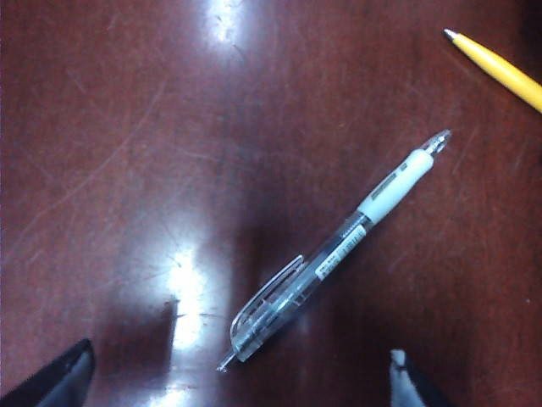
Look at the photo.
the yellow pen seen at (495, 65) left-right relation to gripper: right
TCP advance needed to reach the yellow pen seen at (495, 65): 13.1 cm
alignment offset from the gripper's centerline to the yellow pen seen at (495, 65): right 11.3 cm, up 4.8 cm
